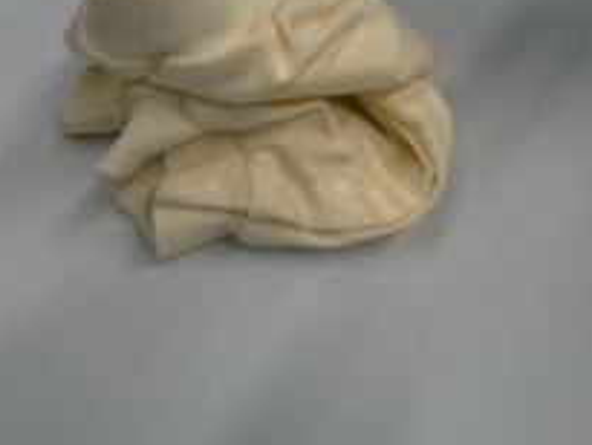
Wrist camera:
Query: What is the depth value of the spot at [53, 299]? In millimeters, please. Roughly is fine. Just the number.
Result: 229
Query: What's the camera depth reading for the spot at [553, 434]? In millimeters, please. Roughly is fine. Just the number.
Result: 226
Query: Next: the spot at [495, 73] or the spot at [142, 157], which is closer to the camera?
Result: spot at [142, 157]
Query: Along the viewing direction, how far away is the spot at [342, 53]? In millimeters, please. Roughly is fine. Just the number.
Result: 236
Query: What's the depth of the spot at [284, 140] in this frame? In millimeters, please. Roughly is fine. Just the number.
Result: 243
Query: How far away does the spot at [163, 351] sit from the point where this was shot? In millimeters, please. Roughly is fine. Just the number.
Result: 223
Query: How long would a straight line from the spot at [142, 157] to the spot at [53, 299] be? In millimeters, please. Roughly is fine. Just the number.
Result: 63
